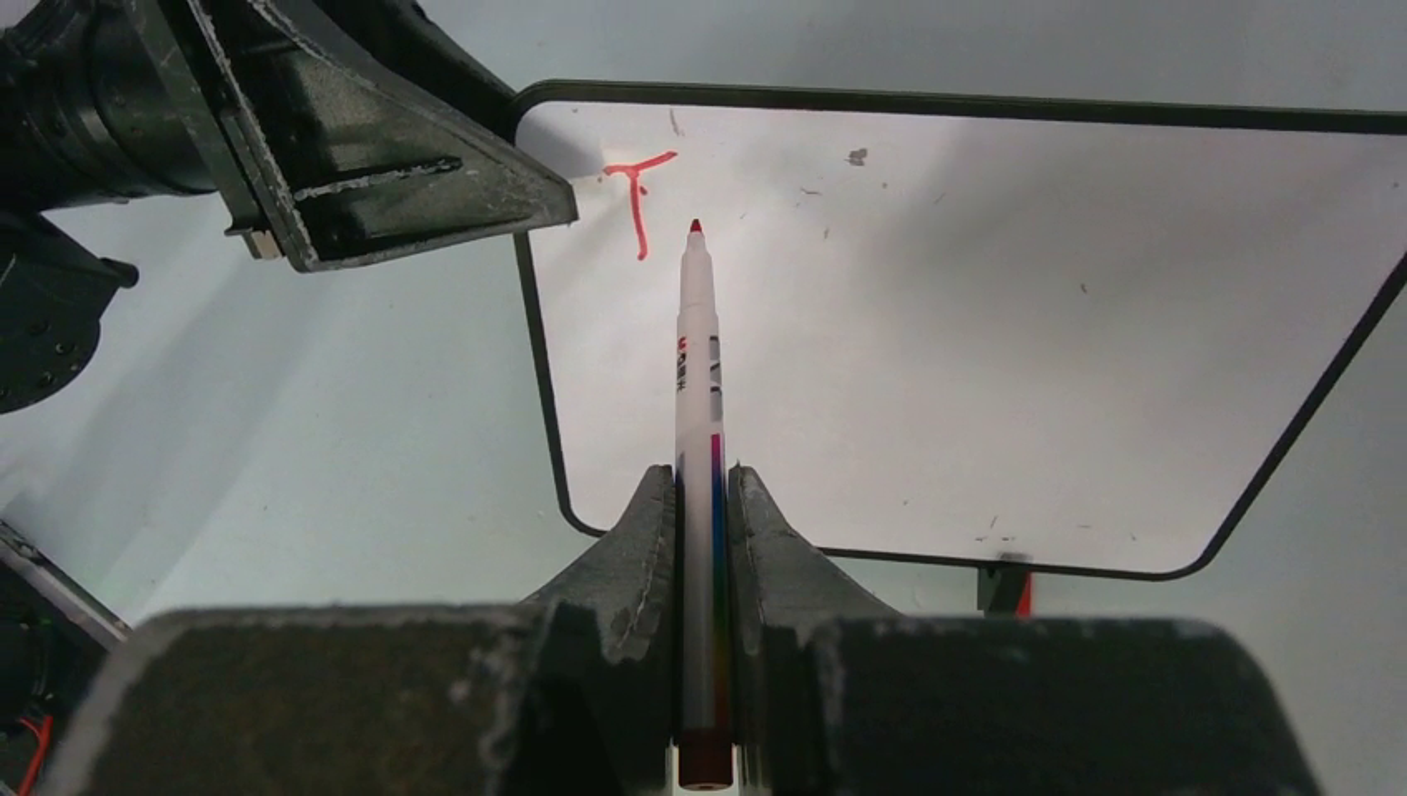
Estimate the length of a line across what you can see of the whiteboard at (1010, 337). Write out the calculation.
True span ≈ 29.5 cm
Edge pixels: (536, 305), (1346, 360)
Span in pixels = √((1346 - 536)² + (360 - 305)²) = 812 px
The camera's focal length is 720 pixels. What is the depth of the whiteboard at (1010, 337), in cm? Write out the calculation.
Distance from the camera = focal length × true span / span in pixels = 720 × 29.5 / 812 = 26.2 cm
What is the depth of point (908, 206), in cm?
24.0
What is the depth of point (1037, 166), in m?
0.222
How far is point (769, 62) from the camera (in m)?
0.419
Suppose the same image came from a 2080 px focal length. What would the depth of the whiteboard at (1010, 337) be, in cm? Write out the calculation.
Distance from the camera = focal length × true span / span in pixels = 2080 × 29.5 / 812 = 75.6 cm
